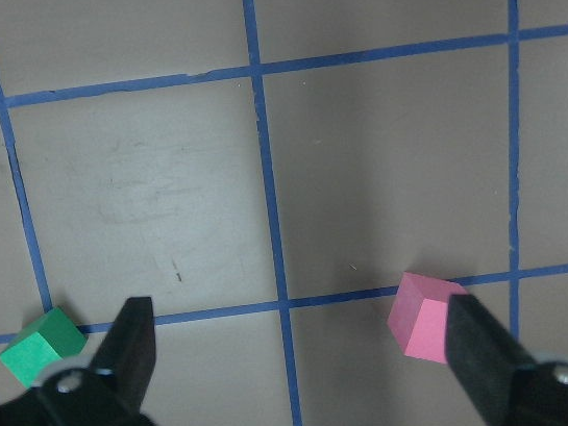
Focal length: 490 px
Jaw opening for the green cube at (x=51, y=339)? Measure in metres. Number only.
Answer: 0.043
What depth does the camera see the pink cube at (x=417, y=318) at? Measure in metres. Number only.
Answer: 0.444
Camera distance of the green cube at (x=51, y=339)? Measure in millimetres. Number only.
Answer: 459
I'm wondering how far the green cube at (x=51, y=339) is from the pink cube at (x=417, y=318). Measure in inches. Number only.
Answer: 13.4
